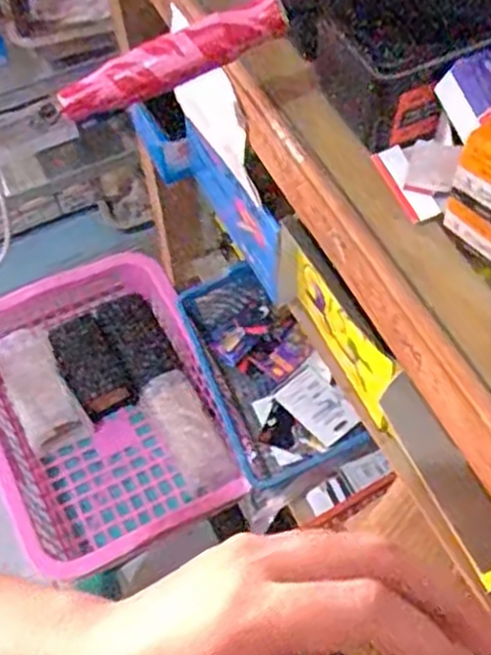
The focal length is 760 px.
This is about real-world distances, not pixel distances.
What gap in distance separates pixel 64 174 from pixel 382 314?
125.7cm

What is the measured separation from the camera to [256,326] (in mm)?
962

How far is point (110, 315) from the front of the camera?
1122mm

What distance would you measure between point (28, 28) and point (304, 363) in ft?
2.60

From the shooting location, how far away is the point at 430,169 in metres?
0.40

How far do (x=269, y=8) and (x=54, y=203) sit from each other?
4.213 feet

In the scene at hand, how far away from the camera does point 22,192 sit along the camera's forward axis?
1537 millimetres

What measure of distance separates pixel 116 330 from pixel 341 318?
22.55 inches

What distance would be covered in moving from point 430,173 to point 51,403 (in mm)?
804

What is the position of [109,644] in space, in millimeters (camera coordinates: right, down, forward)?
(-42, 99, 234)

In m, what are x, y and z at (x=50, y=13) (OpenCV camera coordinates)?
(-0.321, -0.515, 1.291)

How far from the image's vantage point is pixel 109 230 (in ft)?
5.47

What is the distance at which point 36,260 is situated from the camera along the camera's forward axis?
5.539ft

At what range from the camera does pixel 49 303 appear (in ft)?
3.61

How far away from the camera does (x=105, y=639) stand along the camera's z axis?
237mm

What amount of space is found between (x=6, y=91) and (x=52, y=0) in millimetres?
182

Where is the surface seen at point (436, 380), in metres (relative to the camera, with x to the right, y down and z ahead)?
(0.096, 0.027, 0.373)

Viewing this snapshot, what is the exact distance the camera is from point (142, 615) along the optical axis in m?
0.23
